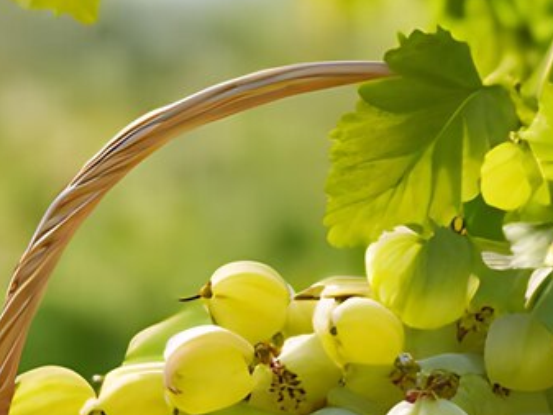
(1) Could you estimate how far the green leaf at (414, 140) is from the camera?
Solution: 485 mm
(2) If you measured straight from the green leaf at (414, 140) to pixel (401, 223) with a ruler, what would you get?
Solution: 19 mm
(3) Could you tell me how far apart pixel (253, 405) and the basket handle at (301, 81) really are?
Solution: 71 mm
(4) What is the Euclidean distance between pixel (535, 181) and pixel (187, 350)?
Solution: 107 mm
